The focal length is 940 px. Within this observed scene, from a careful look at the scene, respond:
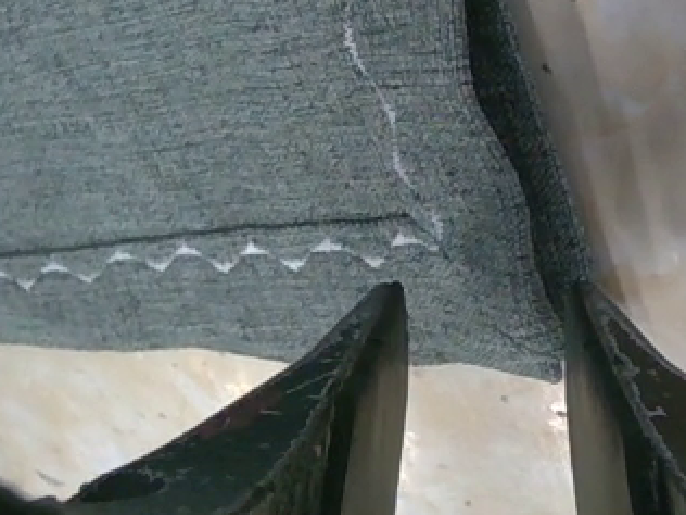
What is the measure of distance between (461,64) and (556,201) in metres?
0.028

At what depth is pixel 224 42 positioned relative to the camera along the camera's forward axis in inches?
6.72

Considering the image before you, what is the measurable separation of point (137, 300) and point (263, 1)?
0.091 metres

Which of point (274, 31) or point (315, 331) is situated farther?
point (315, 331)

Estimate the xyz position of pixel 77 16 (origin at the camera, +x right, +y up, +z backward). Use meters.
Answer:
(-0.050, 0.047, -0.188)

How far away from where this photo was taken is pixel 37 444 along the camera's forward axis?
33.5cm

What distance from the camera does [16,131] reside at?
221mm

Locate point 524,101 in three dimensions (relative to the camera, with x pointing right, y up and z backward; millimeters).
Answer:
(29, 25, -145)

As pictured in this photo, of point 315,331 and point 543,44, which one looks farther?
point 315,331

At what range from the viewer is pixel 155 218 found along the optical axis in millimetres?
211

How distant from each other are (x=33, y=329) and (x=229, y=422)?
0.570 feet

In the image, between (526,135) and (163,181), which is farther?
(163,181)

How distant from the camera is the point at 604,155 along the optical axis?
148 millimetres

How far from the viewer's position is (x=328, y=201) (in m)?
0.178

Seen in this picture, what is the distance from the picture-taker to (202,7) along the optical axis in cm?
16.9

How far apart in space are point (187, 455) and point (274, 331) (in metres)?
0.120

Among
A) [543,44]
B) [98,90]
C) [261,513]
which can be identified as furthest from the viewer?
[98,90]

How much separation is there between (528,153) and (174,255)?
0.092 metres

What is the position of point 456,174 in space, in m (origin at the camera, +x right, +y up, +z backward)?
(0.019, 0.014, -0.157)

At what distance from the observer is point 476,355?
0.178 metres

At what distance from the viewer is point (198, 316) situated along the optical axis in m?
0.218

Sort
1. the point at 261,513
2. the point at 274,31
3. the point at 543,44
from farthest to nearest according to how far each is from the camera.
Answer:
the point at 274,31, the point at 543,44, the point at 261,513

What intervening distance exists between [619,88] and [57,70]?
11.8cm
